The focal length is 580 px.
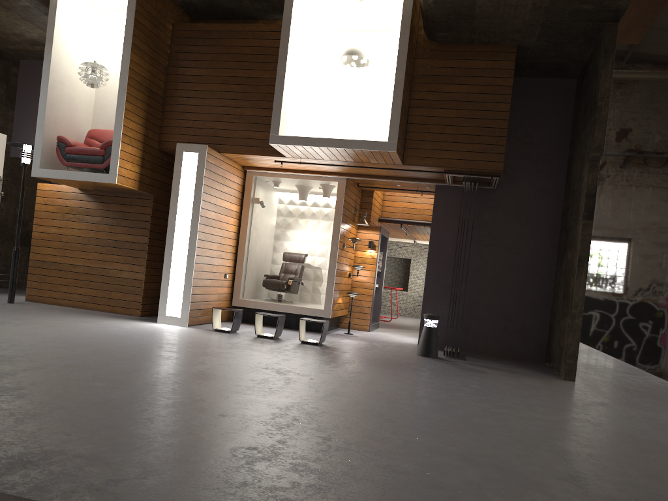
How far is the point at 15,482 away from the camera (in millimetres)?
2716

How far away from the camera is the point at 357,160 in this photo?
955 centimetres

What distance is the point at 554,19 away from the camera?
818 centimetres

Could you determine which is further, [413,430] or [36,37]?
[36,37]

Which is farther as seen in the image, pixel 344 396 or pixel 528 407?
pixel 528 407

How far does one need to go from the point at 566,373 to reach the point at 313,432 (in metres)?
5.45

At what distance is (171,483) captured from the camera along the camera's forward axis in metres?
2.92

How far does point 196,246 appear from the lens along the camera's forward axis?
973 centimetres

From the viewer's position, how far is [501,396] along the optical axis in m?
6.41

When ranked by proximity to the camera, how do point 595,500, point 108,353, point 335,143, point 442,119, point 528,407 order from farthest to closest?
1. point 442,119
2. point 335,143
3. point 108,353
4. point 528,407
5. point 595,500

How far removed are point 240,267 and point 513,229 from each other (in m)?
5.23

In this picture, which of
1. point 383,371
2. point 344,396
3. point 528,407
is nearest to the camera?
point 344,396

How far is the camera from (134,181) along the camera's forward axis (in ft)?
32.2

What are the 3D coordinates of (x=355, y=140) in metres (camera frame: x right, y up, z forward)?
(0.33, 2.09, 8.71)

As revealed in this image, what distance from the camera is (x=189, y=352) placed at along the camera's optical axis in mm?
7082

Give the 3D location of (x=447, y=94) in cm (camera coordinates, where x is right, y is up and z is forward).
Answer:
(183, 299, 935)

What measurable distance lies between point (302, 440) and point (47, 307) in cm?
813

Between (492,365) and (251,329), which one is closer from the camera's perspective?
(492,365)

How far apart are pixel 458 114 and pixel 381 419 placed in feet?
20.2

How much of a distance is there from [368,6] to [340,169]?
2.72m

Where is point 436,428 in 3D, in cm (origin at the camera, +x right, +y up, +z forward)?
(82, -120, 466)

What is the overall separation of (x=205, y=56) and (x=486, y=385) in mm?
7426

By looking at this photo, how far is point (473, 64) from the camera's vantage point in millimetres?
9257
